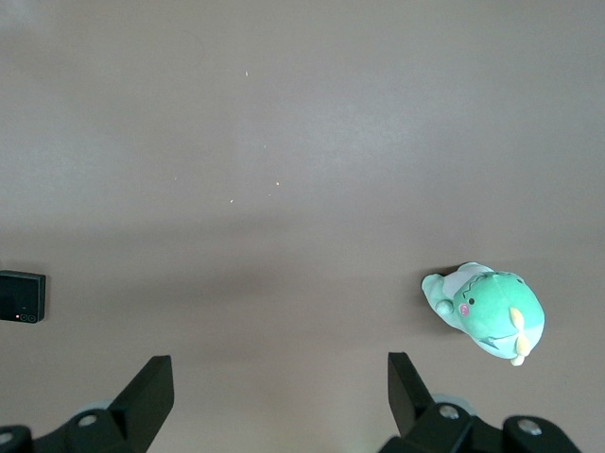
Tell the distance of the fingers tips to the plush dinosaur at column 490, row 304. Tell me briefly.
About 0.374 m from the plush dinosaur at column 490, row 304.
